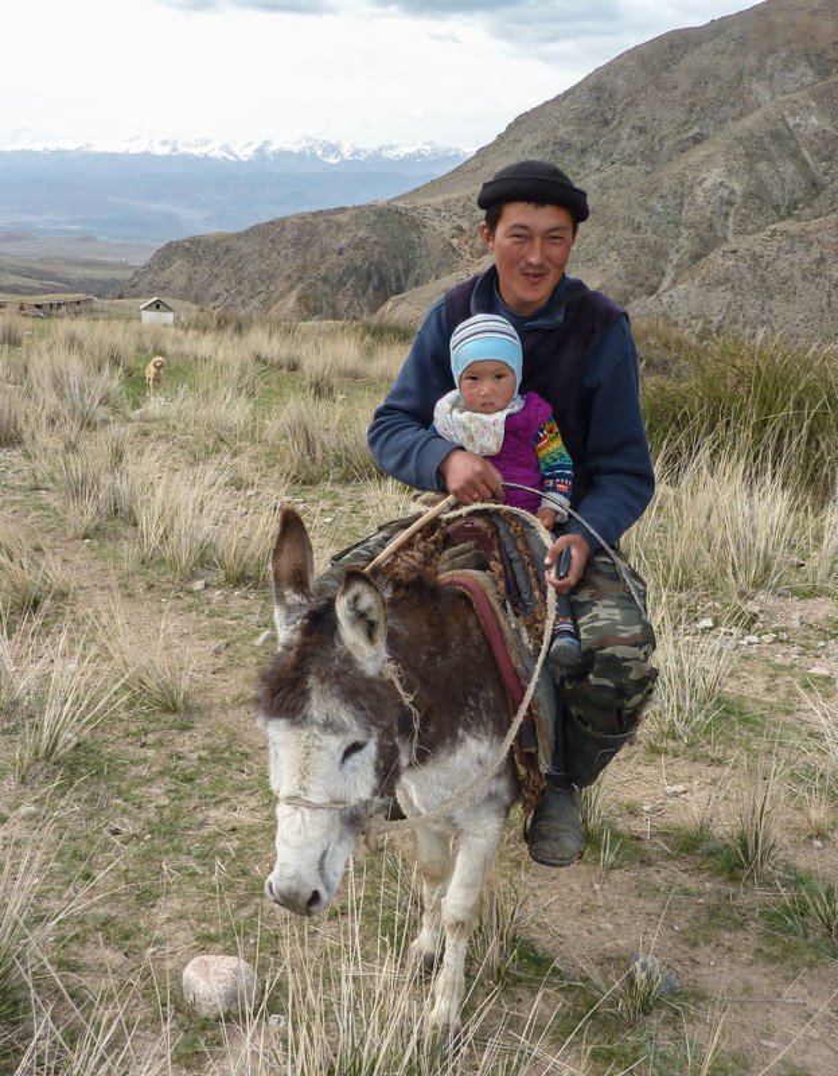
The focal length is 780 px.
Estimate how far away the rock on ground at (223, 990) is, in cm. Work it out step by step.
Endpoints: (181, 985), (257, 985)
Actual size ≈ 22.7 cm
Apparent size = 257 − 181 = 76 px
Distance = focal length × actual size / apparent size = 780 × 22.7 / 76 = 233.0 cm
